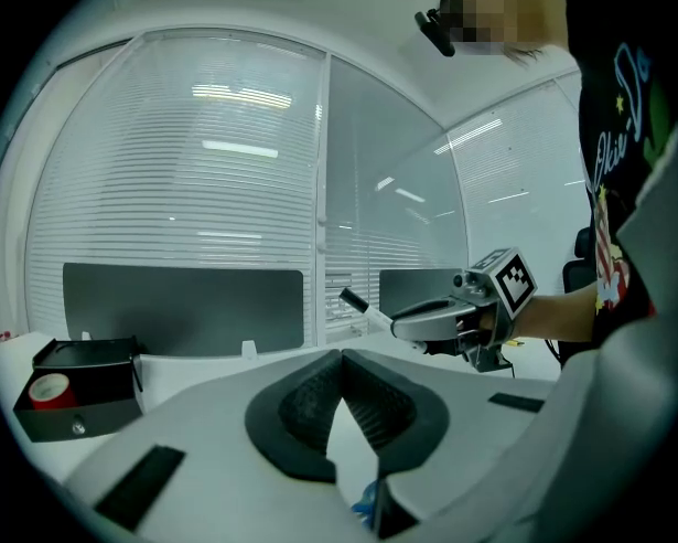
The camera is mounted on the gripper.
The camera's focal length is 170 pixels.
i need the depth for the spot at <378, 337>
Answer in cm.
59.2 cm
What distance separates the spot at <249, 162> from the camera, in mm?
437 mm
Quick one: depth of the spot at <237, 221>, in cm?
42.9 cm
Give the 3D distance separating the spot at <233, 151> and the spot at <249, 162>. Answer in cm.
7.1 cm
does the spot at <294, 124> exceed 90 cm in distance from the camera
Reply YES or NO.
NO
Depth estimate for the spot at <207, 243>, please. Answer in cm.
39.1 cm
